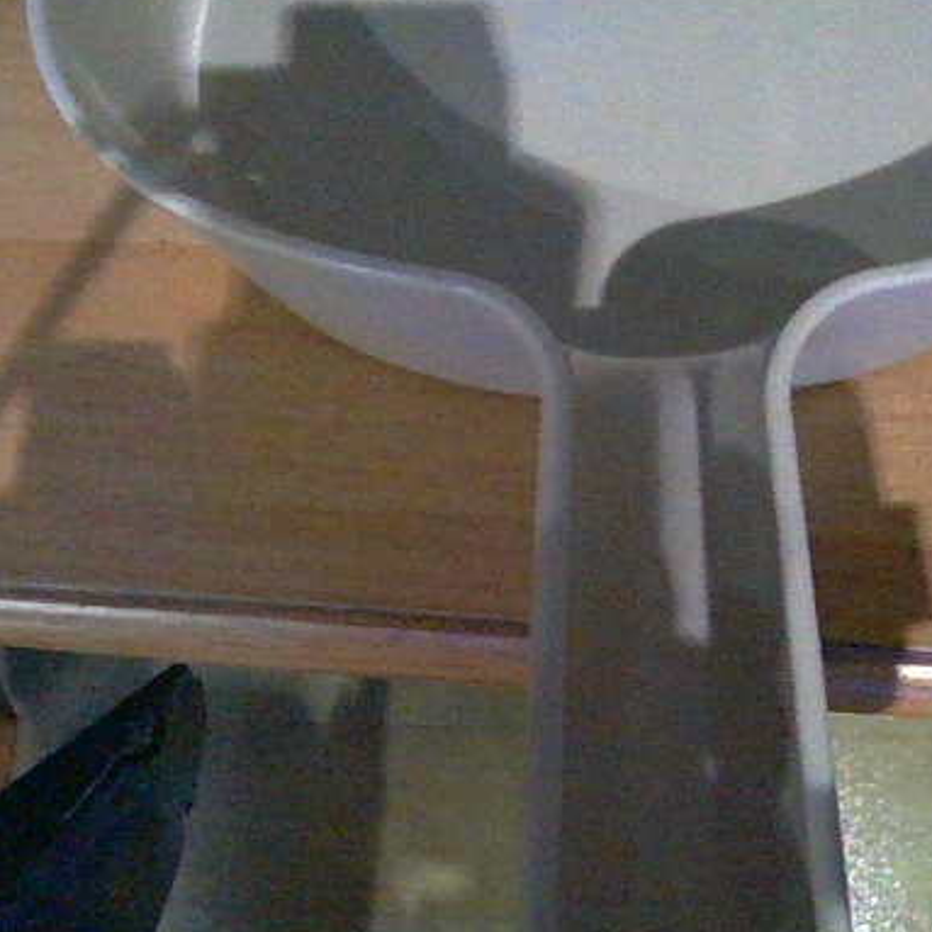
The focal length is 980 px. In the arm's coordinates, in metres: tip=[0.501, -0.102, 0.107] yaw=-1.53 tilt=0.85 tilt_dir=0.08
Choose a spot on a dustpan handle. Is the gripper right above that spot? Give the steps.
Dustpan handle: at (675, 636)
Where the gripper would land: (587, 709)
Error right in the image ≈ 0.010 m
Error up in the image ≈ 0.010 m
Image right, in the arm's axes = (cos(yaw), sin(yaw)) = (cos(-1.53), sin(-1.53)) = (0.041, -0.999)
Image up, in the arm's axes = (-sin(yaw), cos(yaw)) = (0.999, 0.041)
Move = error right * image right + error up * image up = 0.010 * (0.041, -0.999) + 0.010 * (0.999, 0.041) = (0.010, -0.010) m
Target = tip + move = (0.501, -0.102) + (0.010, -0.010) = (0.511, -0.112) m
Distance to move = sqrt(0.010^2 + (-0.010)^2) = 0.014 m
Lined up (within 0.02 m)? 0.014 < 0.02, so yes
